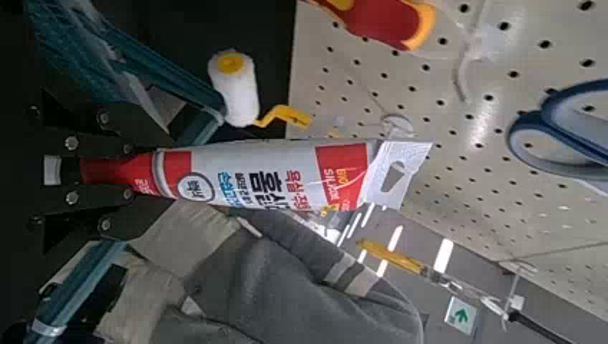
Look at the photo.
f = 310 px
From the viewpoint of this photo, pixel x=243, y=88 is 306 millimetres away.
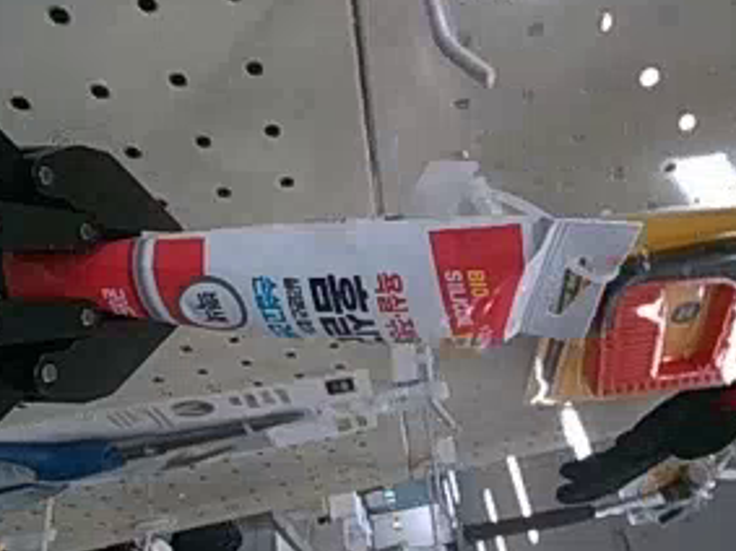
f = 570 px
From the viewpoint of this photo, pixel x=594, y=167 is 281 millimetres away.
